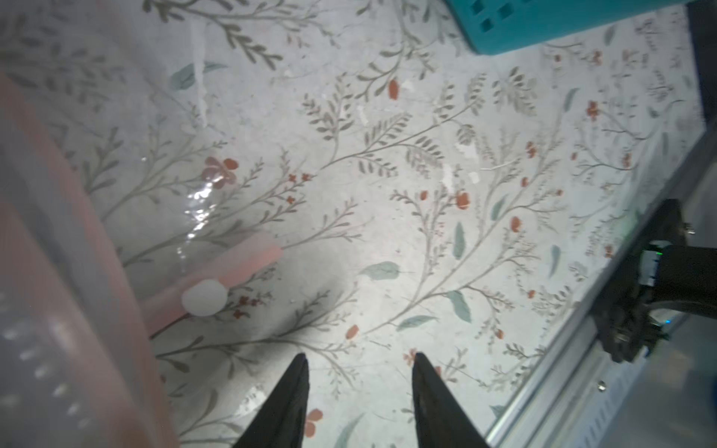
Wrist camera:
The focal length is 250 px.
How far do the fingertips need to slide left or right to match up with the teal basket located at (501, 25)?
8.1cm right.
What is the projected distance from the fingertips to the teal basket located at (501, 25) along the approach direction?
About 11.2cm.
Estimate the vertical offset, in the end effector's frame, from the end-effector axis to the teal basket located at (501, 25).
11.7cm up.
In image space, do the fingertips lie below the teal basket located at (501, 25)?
Yes.
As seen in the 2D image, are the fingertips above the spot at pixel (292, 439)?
Yes.
